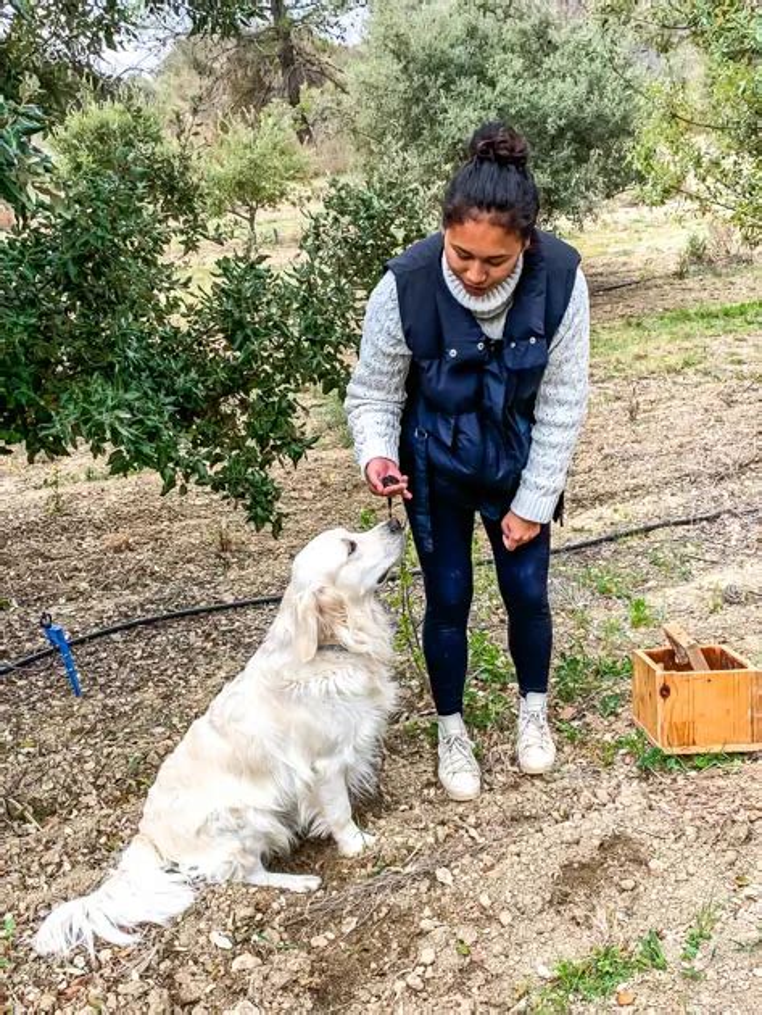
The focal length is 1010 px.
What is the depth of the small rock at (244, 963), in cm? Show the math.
Opposite edges: (231, 965), (261, 961)
Physical size ≈ 8.1 cm
Size in pixels = √((261 - 231)² + (965 - 961)²) = 30 px
Depth = focal length × physical size / size in pixels = 1010 × 8.1 / 30 = 272.7 cm
